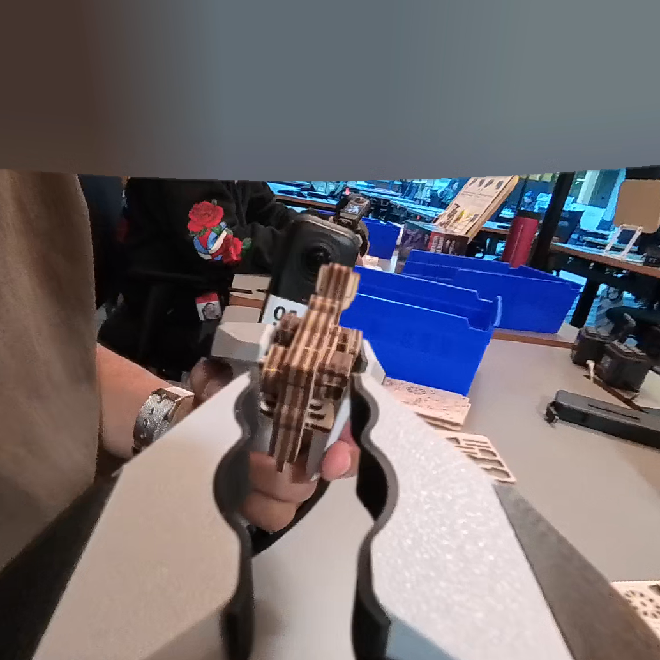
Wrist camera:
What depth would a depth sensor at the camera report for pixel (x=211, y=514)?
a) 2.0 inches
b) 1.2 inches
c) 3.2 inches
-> c
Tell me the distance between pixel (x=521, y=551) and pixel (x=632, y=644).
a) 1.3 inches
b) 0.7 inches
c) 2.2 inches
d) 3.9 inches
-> b
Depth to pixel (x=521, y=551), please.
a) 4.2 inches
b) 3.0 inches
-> b
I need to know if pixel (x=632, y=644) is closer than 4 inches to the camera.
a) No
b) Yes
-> b
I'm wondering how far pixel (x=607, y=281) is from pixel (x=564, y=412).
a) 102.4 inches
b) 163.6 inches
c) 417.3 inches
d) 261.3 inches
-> a
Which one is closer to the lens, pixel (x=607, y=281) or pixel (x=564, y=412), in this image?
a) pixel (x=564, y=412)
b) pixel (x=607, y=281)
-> a
